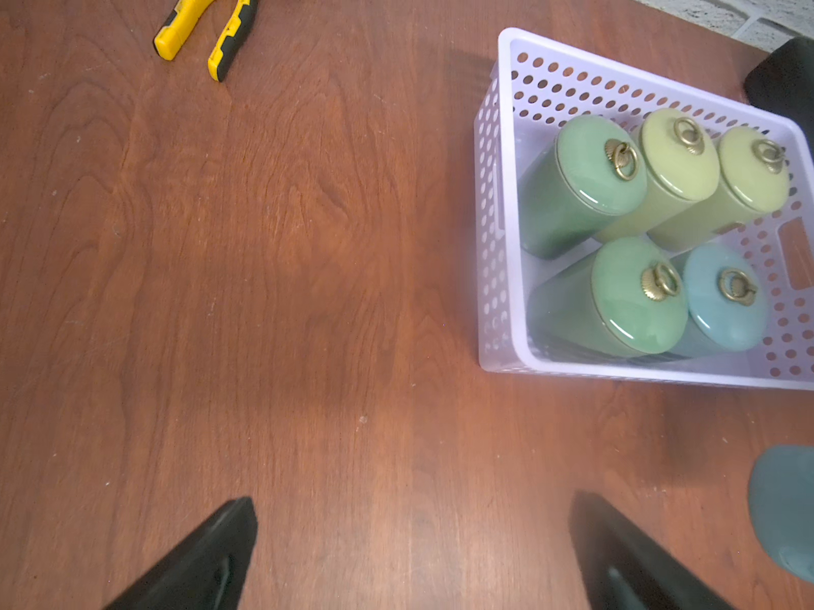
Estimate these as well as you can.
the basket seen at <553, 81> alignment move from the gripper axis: 127 mm right / 123 mm up
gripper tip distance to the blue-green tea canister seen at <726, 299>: 275 mm
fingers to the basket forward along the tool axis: 309 mm
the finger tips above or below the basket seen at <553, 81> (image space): below
